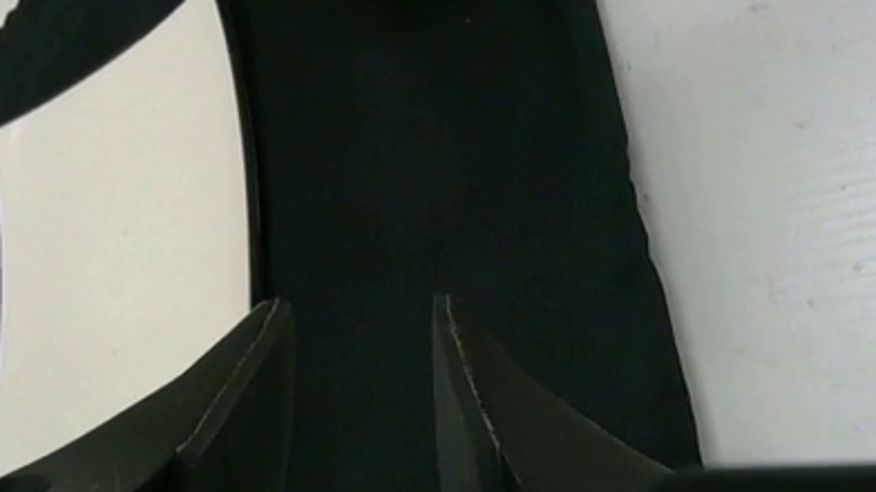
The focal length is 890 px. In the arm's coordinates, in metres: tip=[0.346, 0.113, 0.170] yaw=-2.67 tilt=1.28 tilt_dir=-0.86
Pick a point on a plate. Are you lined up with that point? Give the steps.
Plate: pixel (110, 242)
Where the gripper would land if lowered straight down: (675, 384)
Offset right in the image ≈ -0.260 m
Offset up in the image ≈ 0.085 m
Image right, in the arm's axes = (cos(yaw), sin(yaw)) = (cos(-2.67), sin(-2.67)) = (-0.891, -0.454)
Image up, in the arm's axes = (-sin(yaw), cos(yaw)) = (0.454, -0.891)
Move = offset right · image right + offset up · image up = -0.260 · (-0.891, -0.454) + 0.085 · (0.454, -0.891) = (0.270, 0.042) m
Goal = tip + move = (0.346, 0.113) + (0.270, 0.042) = (0.616, 0.155) m
Distance to move = √(0.270² + 0.042²) = 0.273 m
Lined up (within 0.02 m)? 0.273 ≥ 0.02, so no
